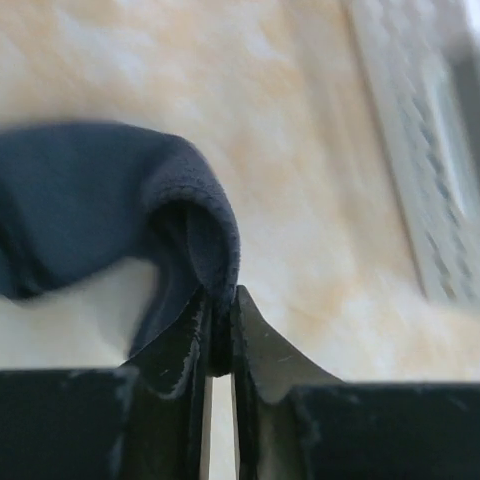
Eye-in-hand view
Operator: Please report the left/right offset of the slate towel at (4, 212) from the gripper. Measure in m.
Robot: Around 0.090 metres to the left.
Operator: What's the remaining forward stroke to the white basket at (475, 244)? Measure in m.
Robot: Around 0.053 metres to go.
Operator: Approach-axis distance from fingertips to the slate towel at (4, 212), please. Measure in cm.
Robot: Estimated 4.2 centimetres.
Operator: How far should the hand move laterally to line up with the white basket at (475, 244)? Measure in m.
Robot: 0.124 metres to the right, approximately.
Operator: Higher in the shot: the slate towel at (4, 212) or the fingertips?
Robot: In the shot, the slate towel at (4, 212) appears higher than the fingertips.
